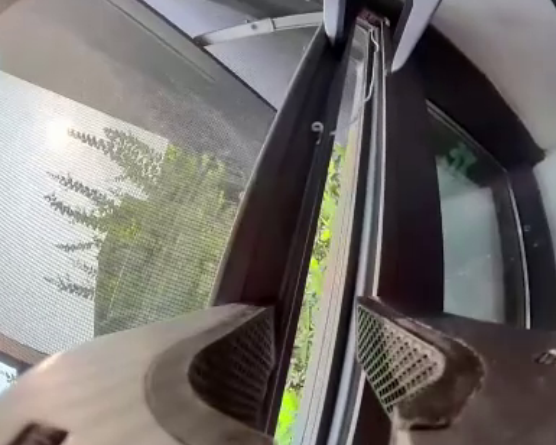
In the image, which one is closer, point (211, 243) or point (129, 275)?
point (129, 275)

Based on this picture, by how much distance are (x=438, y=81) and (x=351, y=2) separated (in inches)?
14.16

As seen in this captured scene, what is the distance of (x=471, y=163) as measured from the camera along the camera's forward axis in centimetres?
50.6

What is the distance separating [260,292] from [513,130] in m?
0.757

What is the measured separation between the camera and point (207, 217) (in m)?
0.461

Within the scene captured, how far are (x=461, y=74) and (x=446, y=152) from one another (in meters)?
0.253

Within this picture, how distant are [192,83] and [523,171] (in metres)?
1.020

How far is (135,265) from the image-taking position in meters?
0.375

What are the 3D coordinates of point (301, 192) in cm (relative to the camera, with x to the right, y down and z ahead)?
(1.4, -1.8, 13.4)

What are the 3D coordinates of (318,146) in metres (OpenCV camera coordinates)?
(0.027, -0.052, 0.142)

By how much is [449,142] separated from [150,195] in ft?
2.458

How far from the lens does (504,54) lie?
8.67 inches

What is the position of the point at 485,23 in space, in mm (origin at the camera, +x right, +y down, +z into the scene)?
(388, -381, 193)

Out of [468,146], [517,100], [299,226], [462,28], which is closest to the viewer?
[299,226]

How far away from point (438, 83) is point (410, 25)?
35.0cm

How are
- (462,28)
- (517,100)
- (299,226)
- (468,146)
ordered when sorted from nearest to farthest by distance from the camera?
(299,226), (462,28), (517,100), (468,146)

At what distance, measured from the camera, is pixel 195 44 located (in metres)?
0.397

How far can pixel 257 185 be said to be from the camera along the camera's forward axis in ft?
0.425

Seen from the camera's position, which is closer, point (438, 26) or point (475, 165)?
point (438, 26)

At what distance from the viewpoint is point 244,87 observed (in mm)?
482

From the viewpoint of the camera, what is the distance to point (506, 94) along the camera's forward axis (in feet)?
0.955

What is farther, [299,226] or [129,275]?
[129,275]

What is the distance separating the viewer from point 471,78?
0.303m
